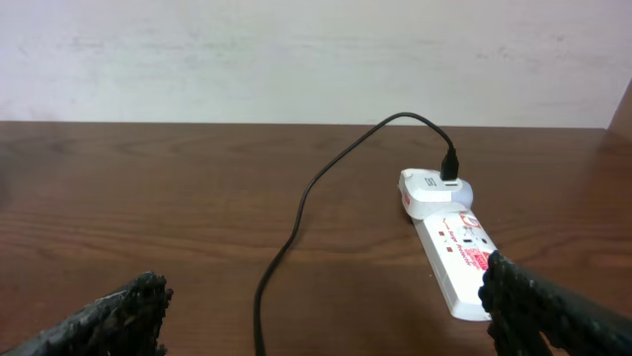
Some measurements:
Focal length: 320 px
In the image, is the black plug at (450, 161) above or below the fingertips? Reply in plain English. In the image, the black plug at (450, 161) is above the fingertips.
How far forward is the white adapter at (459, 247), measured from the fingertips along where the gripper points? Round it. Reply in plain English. 18 cm in the pointing direction.
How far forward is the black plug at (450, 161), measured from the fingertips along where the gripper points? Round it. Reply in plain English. 25 cm in the pointing direction.
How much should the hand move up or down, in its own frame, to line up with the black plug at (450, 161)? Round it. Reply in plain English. The up/down move of the end effector in its own frame that lines it up with the black plug at (450, 161) is 6 cm down.
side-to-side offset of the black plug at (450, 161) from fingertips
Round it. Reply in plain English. Approximately 14 cm right.
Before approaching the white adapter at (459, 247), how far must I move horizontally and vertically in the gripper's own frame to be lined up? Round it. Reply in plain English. Move the gripper 14 cm right and 12 cm down.
